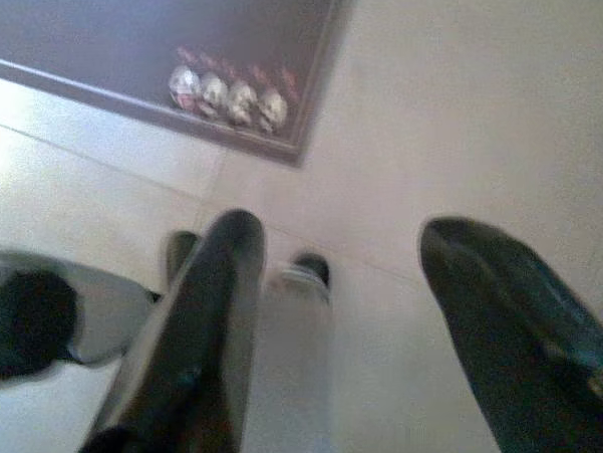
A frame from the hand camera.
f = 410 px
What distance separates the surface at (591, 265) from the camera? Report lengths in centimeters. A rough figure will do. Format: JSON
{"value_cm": 61}
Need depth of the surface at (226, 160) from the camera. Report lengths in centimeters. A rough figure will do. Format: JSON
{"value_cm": 64}
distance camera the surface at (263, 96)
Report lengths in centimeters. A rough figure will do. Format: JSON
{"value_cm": 64}
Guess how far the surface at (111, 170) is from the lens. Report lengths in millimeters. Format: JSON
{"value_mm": 650}
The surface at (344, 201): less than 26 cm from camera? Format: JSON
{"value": false}
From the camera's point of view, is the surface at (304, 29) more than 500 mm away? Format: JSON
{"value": true}
